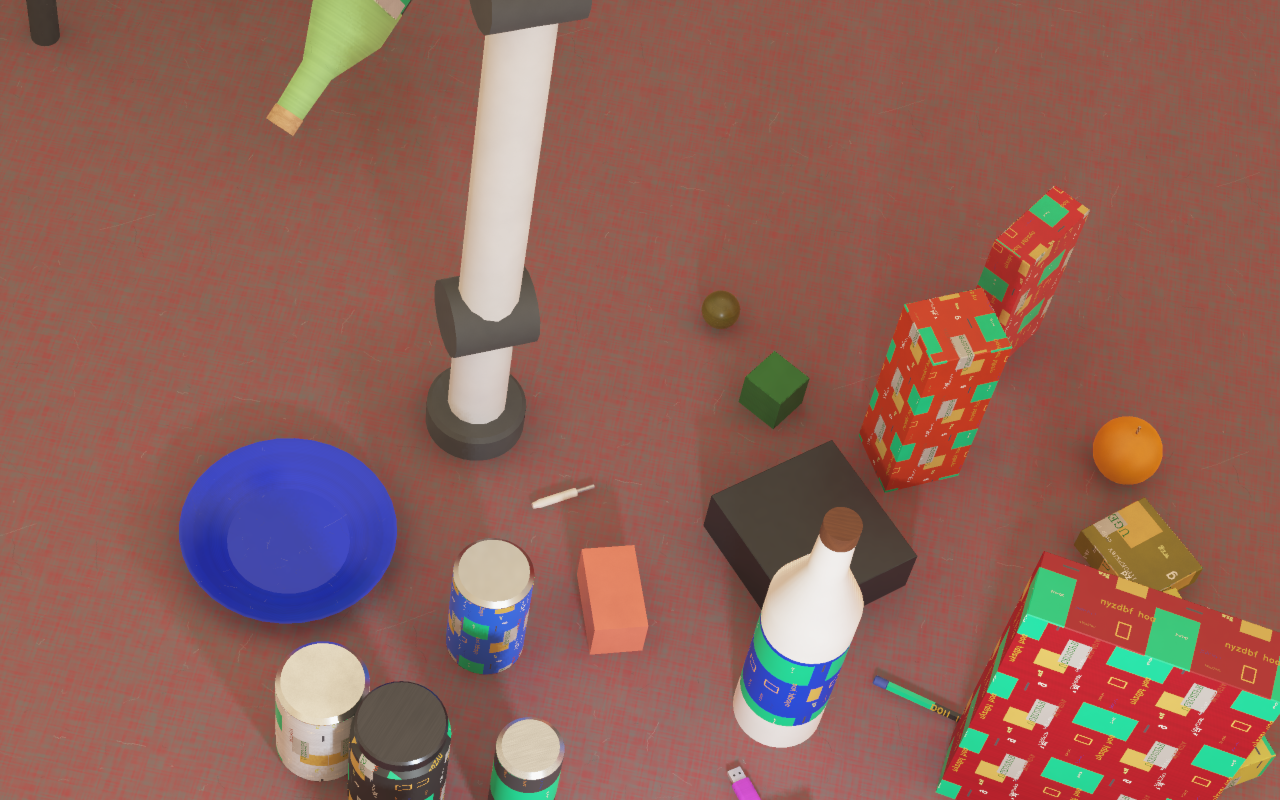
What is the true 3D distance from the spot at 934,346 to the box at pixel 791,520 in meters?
0.20 m.
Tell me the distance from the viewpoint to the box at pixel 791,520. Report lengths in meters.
2.10 m.
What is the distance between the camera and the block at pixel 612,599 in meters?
2.05 m.
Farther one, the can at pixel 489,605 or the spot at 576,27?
The spot at 576,27.
